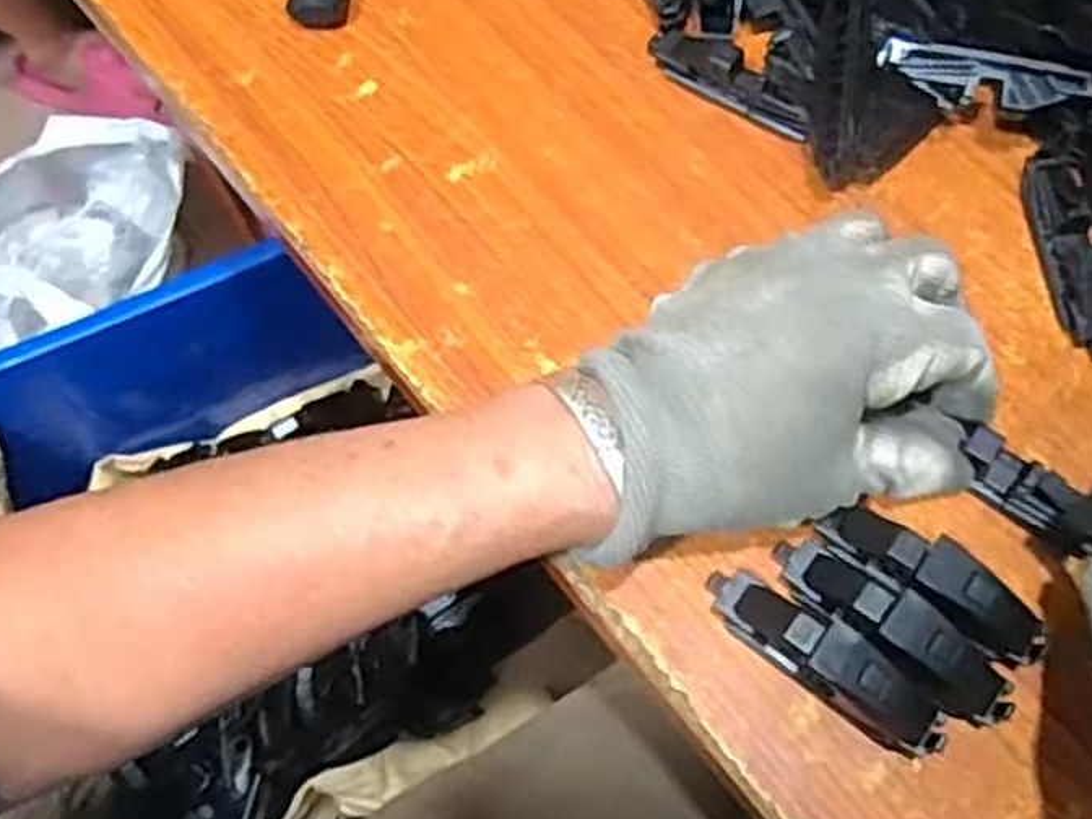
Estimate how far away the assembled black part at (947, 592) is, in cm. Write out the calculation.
Edges: (837, 512), (1042, 654)
True size ≈ 7.9 cm
Size in the image = √((1042 - 837)² + (654 - 512)²) = 249 px
Focal length ≈ 1050 px
Distance from the camera = focal length · true size / size in the image = 1050 · 7.9 / 249 = 33.3 cm
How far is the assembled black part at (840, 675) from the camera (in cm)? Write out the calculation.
Edges: (714, 575), (943, 744)
True size ≈ 8.8 cm
Size in the image = √((943 - 714)² + (744 - 575)²) = 285 px
Distance from the camera = focal length · true size / size in the image = 1050 · 8.8 / 285 = 32.4 cm
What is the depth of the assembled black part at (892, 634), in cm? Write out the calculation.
Edges: (792, 547), (1005, 717)
True size ≈ 8.6 cm
Size in the image = √((1005 - 792)² + (717 - 547)²) = 273 px
Distance from the camera = focal length · true size / size in the image = 1050 · 8.6 / 273 = 33.1 cm
